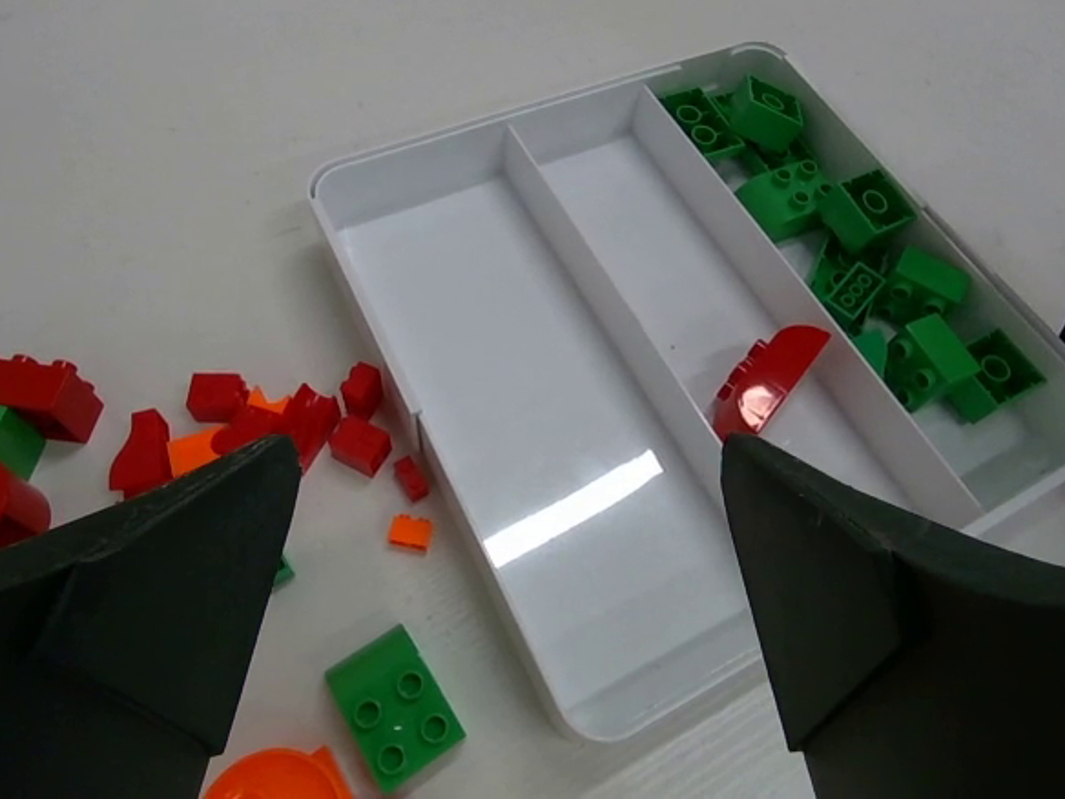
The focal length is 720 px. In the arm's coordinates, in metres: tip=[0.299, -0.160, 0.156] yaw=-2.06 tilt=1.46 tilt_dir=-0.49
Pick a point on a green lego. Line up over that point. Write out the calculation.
Green lego: at (403, 725)
Where the gripper would land: (487, 622)
Offset right in the image ≈ -0.027 m
Offset up in the image ≈ -0.038 m
Image right, in the arm's axes = (cos(yaw), sin(yaw)) = (cos(-2.06), sin(-2.06)) = (-0.470, -0.883)
Image up, in the arm's axes = (-sin(yaw), cos(yaw)) = (0.883, -0.470)
Move = offset right × image right + offset up × image up = -0.027 × (-0.470, -0.883) + (-0.038) × (0.883, -0.470) = (-0.021, 0.042) m
Goal = tip + move = (0.299, -0.160) + (-0.021, 0.042) = (0.278, -0.118) m
Distance to move = √((-0.021)² + 0.042²) = 0.047 m
Lined up already (within 0.02 m)? 0.047 ≥ 0.02, so no
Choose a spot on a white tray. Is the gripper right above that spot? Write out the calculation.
White tray: at (560, 280)
Where the gripper would land: (487, 622)
Offset right in the image ≈ 0.030 m
Offset up in the image ≈ 0.160 m
Image right, in the arm's axes = (cos(yaw), sin(yaw)) = (cos(-2.06), sin(-2.06)) = (-0.470, -0.883)
Image up, in the arm's axes = (-sin(yaw), cos(yaw)) = (0.883, -0.470)
Move = offset right × image right + offset up × image up = 0.030 × (-0.470, -0.883) + 0.160 × (0.883, -0.470) = (0.127, -0.102) m
Goal = tip + move = (0.299, -0.160) + (0.127, -0.102) = (0.426, -0.262) m
Distance to move = √(0.127² + (-0.102)²) = 0.163 m
Lined up (within 0.02 m)? 0.163 ≥ 0.02, so no
